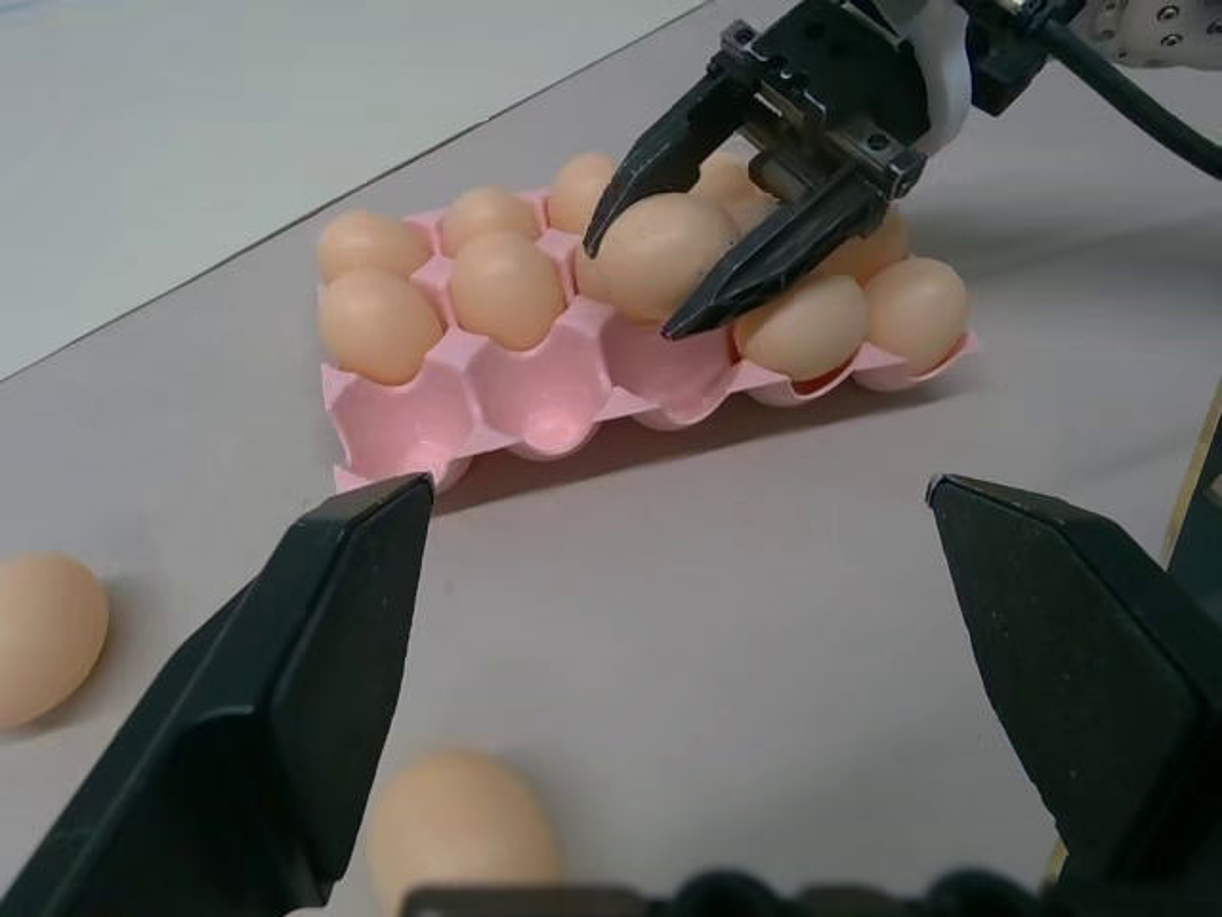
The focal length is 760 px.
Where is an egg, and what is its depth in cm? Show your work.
Location: (52, 602)
Opposite edges: (54, 553), (54, 707)
Size in pixels = 707 - 553 = 154 px
Actual size ~ 4.1 cm
Depth = focal length * actual size / size in pixels = 760 * 4.1 / 154 = 20.2 cm
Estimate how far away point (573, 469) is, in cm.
26.2
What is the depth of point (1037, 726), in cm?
8.0
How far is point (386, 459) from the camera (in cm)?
24.7
